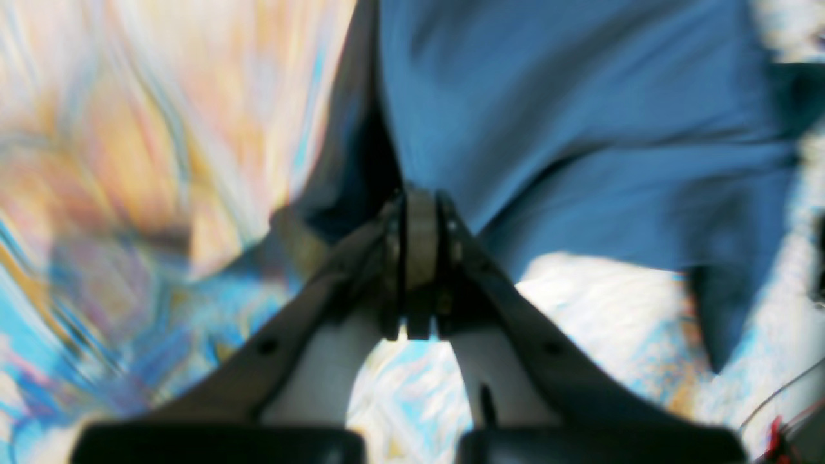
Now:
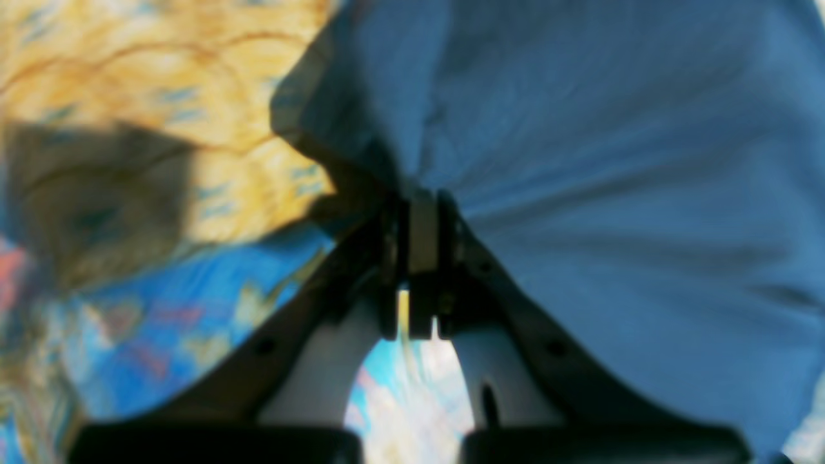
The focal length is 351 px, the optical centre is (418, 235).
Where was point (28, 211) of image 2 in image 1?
out of view
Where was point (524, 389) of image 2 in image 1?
on the gripper
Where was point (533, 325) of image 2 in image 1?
on the gripper
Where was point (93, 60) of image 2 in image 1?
out of view
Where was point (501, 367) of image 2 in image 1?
on the gripper
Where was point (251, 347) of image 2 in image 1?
on the gripper
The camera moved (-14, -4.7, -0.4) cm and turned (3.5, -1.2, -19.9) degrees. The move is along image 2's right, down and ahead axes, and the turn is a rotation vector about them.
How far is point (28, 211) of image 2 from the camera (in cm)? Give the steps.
Match in image 1: out of view, so can't triangulate
Estimated depth ≈ 9.3 cm
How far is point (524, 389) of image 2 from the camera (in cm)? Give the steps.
Match in image 1: it moves with the camera, so can't triangulate
Estimated depth ≈ 6.2 cm
